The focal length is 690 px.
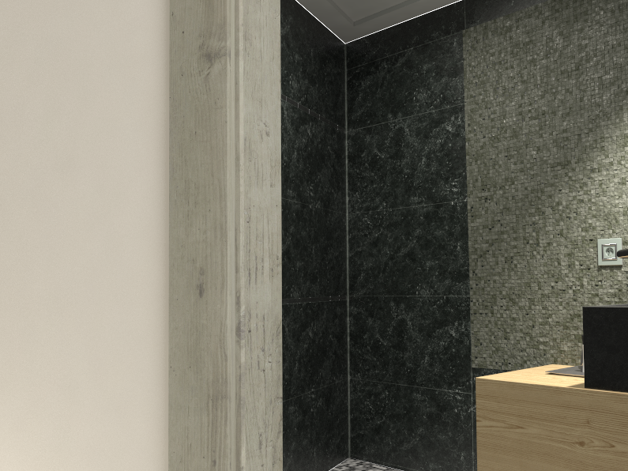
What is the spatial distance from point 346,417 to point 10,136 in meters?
3.32

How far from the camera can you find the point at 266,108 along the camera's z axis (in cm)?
137

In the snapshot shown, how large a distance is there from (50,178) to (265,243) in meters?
0.57

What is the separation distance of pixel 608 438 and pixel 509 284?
4.07 feet

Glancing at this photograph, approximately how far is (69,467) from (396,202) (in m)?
3.07

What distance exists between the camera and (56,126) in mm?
1609

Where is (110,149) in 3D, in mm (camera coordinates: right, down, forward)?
(-417, -177, 1505)

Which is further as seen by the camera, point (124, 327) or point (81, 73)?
point (81, 73)

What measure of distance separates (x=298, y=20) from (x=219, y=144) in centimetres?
299

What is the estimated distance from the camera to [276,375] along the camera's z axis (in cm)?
139

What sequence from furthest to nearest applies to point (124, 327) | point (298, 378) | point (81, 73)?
point (298, 378) → point (81, 73) → point (124, 327)

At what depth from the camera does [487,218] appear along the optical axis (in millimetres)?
3762

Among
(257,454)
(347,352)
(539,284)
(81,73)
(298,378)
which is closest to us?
(257,454)

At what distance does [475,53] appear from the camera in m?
3.88

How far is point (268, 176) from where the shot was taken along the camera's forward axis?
1.36m

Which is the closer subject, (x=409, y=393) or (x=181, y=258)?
(x=181, y=258)

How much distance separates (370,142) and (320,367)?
1.49 m

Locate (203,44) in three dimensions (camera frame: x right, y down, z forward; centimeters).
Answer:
(-21, -36, 136)

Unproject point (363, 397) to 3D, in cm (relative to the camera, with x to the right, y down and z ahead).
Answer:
(32, 106, 449)

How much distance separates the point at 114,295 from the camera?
1.48m

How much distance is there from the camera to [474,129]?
3.86 metres

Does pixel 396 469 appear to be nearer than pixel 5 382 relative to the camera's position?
No

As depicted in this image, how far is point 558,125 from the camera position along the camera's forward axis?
3433 mm
